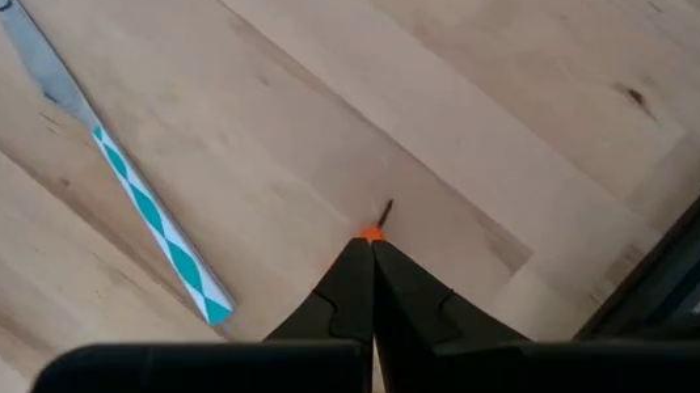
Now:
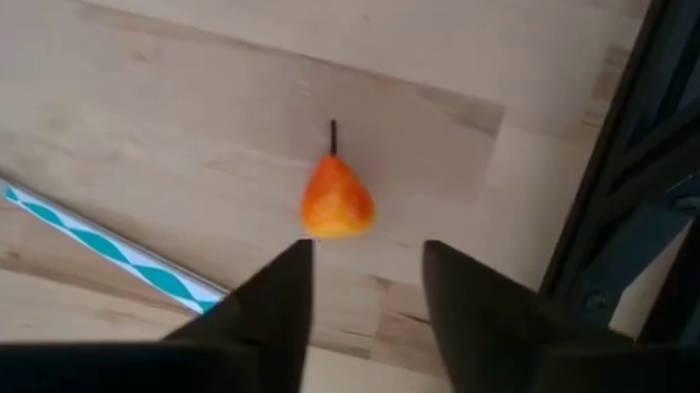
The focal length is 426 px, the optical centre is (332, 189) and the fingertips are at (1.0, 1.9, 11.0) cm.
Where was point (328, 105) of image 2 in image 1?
[393, 186]
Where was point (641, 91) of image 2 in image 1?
[645, 289]
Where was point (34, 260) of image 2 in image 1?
[79, 194]
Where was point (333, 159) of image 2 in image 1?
[377, 230]
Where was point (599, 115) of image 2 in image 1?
[603, 295]
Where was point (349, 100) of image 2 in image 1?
[413, 191]
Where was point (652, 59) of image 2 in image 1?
[661, 269]
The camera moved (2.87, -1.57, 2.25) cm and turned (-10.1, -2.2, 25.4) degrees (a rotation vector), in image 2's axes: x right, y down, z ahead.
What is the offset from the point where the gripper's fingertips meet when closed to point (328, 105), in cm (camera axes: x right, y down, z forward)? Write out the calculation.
Same point in image 1: (393, 186)
Lens distortion: small
Corrected for the turn = (393, 186) rotated by (10.1, 2.2, -25.4) degrees = (387, 82)
Disparity in x = 387 - 328 = 59 px
Pixels from centre = 387 - 332 = 55 px
Depth = (focal length * move right - pixels from centre * move ahead) / disparity = (426 * 2.87 - 55 * 2.25) / 59 = (1222.62 - 123.75) / 59 = 1098.87 / 59 = 18.6 cm
Right of the camera = (x - centre x) * depth / focal length = (328 - 332) * 18.6 / 426 = -0.2 cm
Down from the camera = (y - centre y) * depth / focal length = (105 - 189) * 18.6 / 426 = -3.7 cm
From the fingertips = (right, down, depth) - fingertips = (-0.2, -3.7, 18.6) - (1.0, 1.9, 11.0) = (-1.2, -5.6, 7.6) cm
Between the fingers? no
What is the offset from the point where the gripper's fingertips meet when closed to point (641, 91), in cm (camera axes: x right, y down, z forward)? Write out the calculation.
Same point in image 1: (645, 289)
Lens distortion: small
Corrected for the turn = (645, 289) rotated by (10.1, 2.2, -25.4) degrees = (668, 65)
Disparity in x = 668 - 641 = 27 px
Pixels from centre = 668 - 332 = 336 px
Depth = (focal length * move right - pixels from centre * move ahead) / disparity = (426 * 2.87 - 336 * 2.25) / 27 = (1222.62 - 756) / 27 = 466.62 / 27 = 17.3 cm
Right of the camera ~ 12.8 cm
Down from the camera ~ -4.0 cm
From the fingertips = (right, down, depth) - fingertips = (12.8, -4.0, 17.3) - (1.0, 1.9, 11.0) = (11.8, -5.9, 6.3) cm
Between the fingers? no
